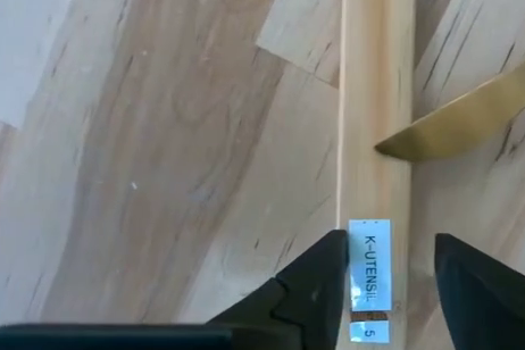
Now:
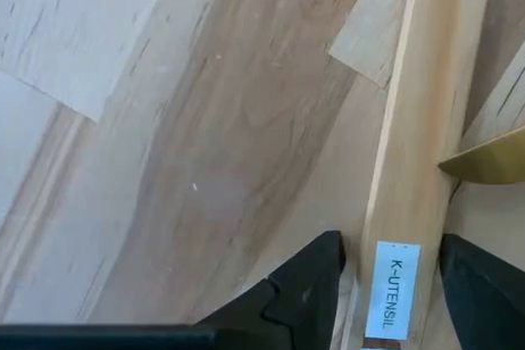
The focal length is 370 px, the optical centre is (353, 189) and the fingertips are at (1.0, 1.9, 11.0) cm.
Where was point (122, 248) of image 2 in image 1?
[65, 251]
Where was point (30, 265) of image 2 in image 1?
out of view
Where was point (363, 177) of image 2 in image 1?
[304, 160]
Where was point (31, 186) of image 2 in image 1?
out of view
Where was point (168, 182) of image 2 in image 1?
[106, 183]
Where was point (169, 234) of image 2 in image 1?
[114, 234]
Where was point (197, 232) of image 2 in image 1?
[142, 230]
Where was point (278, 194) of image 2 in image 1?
[222, 186]
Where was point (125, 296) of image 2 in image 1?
[75, 297]
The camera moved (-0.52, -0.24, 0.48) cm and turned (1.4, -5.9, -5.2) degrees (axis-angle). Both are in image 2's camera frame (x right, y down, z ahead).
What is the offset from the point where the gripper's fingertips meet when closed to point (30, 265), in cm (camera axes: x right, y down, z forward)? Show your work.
Same point in image 1: out of view, so can't triangulate
Depth by eye ≈ 9.5 cm
Right of the camera ≈ -8.5 cm
Down from the camera ≈ 2.0 cm
Offset = (right, down, depth) − fingertips = (-8.5, 2.0, 9.5) − (1.0, 1.9, 11.0) = (-9.5, 0.1, -1.5) cm
Between the fingers? no
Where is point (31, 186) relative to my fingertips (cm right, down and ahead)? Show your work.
Same point in image 1: out of view, so can't triangulate
Depth by eye ≈ 9.0 cm
Right of the camera ≈ -8.0 cm
Down from the camera ≈ -0.1 cm
Offset = (right, down, depth) − fingertips = (-8.0, -0.1, 9.0) − (1.0, 1.9, 11.0) = (-9.0, -2.0, -2.0) cm
Between the fingers? no
